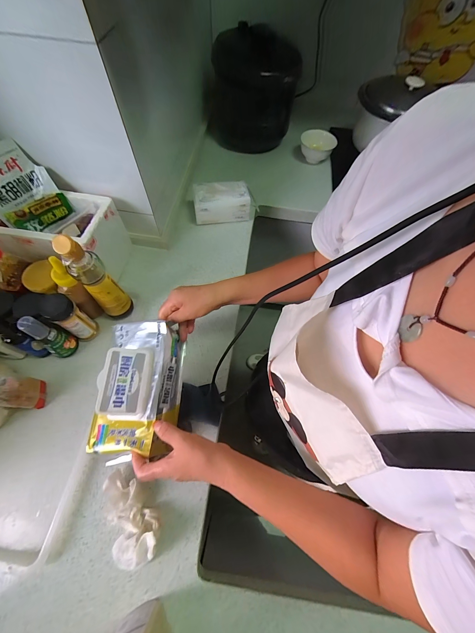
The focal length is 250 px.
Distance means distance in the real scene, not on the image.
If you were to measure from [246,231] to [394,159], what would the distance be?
1.939 ft

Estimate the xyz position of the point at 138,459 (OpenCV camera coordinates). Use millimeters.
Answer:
(-138, 199, 347)

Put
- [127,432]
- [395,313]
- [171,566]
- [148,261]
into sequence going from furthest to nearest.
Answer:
[148,261] > [171,566] > [127,432] > [395,313]

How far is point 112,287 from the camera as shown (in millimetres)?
521

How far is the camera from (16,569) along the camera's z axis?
0.40 meters

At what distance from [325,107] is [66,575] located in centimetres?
153.4

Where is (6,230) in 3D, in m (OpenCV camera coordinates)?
(-0.476, -0.178, 0.515)

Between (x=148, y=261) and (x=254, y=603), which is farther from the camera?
(x=148, y=261)

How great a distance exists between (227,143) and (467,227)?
3.202ft

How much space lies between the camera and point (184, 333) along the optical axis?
18.23 inches

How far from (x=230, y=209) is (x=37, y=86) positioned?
44.5cm

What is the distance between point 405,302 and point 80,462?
59.5cm

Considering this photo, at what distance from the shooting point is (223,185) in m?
0.73

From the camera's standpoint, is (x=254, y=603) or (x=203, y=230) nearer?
(x=254, y=603)

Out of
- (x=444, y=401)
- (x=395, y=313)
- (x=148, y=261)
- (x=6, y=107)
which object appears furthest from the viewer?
(x=148, y=261)

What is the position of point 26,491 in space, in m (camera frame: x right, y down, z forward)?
(-0.385, 0.320, 0.455)

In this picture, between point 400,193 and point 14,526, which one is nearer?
point 400,193

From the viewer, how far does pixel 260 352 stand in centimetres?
137.6

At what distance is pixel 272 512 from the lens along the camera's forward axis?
0.28 metres

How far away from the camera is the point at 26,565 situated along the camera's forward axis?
39.9cm

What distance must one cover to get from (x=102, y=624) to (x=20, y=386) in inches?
16.29

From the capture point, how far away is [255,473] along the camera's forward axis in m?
0.31

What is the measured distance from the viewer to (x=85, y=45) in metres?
0.35
